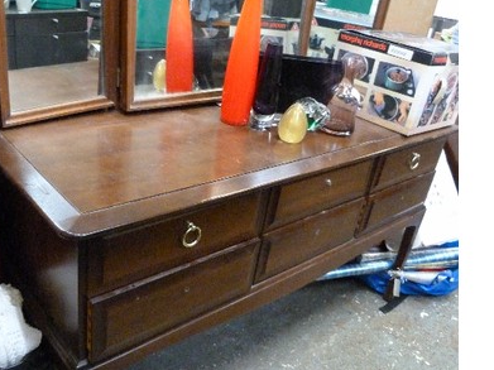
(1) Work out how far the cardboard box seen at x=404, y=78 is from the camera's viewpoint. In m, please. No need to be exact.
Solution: The depth is 1.4 m.
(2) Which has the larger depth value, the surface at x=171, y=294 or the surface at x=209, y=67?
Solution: The surface at x=209, y=67 is more distant.
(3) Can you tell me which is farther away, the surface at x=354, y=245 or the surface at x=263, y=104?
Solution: I think the surface at x=354, y=245.
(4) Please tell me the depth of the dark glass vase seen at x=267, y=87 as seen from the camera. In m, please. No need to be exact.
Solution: Depth: 1.3 m.
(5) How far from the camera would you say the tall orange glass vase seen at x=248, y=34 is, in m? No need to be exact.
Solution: It's about 1.3 m away.
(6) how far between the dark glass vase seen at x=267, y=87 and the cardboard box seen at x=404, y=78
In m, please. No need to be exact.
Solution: Roughly 0.3 m.
